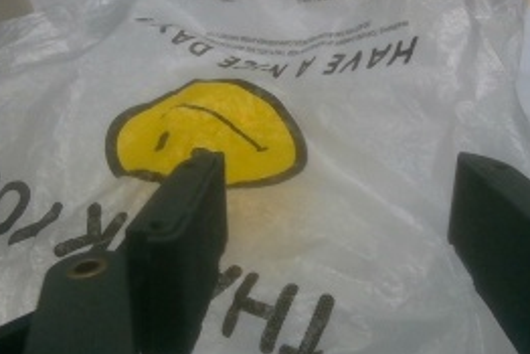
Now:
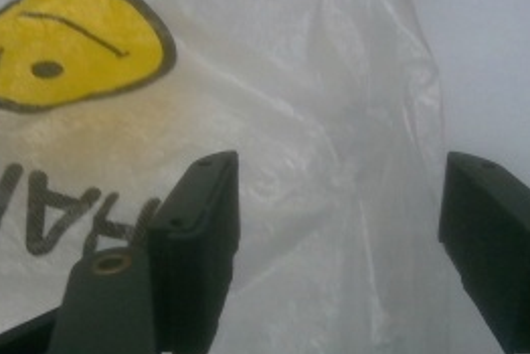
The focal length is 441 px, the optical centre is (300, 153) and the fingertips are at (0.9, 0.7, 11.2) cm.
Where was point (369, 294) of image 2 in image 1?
out of view
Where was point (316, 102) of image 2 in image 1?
[436, 215]
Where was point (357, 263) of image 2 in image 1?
out of view
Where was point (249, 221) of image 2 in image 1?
[378, 320]
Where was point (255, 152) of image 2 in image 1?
[381, 254]
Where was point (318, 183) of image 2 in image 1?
[437, 291]
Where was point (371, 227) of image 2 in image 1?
[486, 342]
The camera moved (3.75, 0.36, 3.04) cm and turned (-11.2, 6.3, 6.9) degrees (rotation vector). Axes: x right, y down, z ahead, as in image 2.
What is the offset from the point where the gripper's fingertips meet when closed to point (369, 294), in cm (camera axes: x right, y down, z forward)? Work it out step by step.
Match in image 1: out of view, so can't triangulate
Depth by eye ≈ 15.7 cm
Right of the camera = (x - centre x) × depth / focal length = (369 - 300) × 15.7 / 441 = 2.5 cm
Down from the camera = (y - centre y) × depth / focal length = (294 - 153) × 15.7 / 441 = 5.0 cm
From the fingertips = (right, down, depth) - fingertips = (2.5, 5.0, 15.7) - (0.9, 0.7, 11.2) = (1.6, 4.3, 4.5) cm
Is that point where the fingertips would close? no
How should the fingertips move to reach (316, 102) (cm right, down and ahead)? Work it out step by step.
Match in image 1: (436, 215)
Lens distortion: small
Corrected for the turn = (436, 215) rotated by (11.2, -6.3, -6.9) degrees = (385, 115)
Shift in x = 385 - 316 = 69 px
Pixels from centre = 385 - 300 = 85 px
Depth = (focal length × move right - pixels from centre × move ahead) / shift = (441 × 3.75 - 85 × 3.04) / 69 = (1653.75 - 258.4) / 69 = 1395.35 / 69 = 20.2 cm
Right of the camera = (x - centre x) × depth / focal length = (316 - 300) × 20.2 / 441 = 0.7 cm
Down from the camera = (y - centre y) × depth / focal length = (102 - 153) × 20.2 / 441 = -2.3 cm
From the fingertips = (right, down, depth) - fingertips = (0.7, -2.3, 20.2) - (0.9, 0.7, 11.2) = (-0.2, -3.0, 9.0) cm
Is that point where the fingertips would close? no
